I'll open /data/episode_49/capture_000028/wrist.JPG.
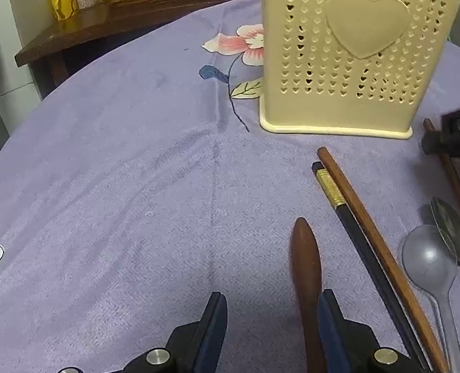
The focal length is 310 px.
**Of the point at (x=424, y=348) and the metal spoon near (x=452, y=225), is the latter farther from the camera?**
yep

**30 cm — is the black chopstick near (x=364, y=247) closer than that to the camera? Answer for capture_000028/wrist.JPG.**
yep

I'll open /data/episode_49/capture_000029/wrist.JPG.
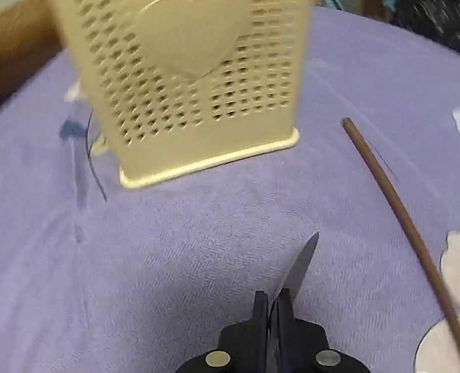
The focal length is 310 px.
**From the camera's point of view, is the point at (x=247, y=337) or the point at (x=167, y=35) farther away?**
point at (x=167, y=35)

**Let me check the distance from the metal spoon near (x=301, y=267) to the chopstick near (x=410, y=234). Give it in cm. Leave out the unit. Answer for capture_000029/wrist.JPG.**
7.2

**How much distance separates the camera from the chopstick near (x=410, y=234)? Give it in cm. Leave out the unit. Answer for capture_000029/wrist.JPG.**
15.8

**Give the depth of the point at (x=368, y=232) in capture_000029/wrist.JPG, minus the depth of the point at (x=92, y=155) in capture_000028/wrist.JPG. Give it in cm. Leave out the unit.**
-7.4

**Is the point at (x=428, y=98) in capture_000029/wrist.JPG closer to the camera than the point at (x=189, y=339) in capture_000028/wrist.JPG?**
nope

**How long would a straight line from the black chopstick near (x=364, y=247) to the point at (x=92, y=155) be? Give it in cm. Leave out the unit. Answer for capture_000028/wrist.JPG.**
21.4

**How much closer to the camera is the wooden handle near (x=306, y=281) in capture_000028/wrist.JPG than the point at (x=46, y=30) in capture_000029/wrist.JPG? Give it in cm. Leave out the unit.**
40.6

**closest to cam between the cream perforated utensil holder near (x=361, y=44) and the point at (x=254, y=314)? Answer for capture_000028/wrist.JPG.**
point at (x=254, y=314)

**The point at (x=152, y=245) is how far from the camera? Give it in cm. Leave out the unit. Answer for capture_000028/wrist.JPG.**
17.4

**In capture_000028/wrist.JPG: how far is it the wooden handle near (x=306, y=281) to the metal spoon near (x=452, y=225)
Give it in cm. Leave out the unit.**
9.9

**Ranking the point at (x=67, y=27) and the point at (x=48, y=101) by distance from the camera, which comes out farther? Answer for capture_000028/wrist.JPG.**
point at (x=67, y=27)

